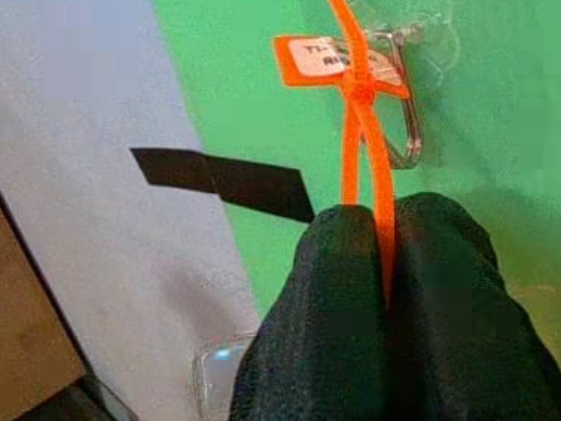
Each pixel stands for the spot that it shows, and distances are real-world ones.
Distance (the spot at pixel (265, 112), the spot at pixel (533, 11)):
0.081 metres
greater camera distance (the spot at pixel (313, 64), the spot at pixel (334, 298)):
the spot at pixel (313, 64)
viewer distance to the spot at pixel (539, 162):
0.096 metres
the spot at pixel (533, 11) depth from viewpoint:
0.084 metres
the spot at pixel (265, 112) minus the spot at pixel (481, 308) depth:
0.087 metres
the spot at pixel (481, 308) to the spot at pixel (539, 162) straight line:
0.040 metres
